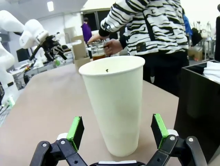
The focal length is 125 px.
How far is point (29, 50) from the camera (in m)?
2.47
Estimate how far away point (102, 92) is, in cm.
14.1
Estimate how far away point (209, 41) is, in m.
3.40
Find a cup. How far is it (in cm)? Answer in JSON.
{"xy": [115, 103], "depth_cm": 14.7}
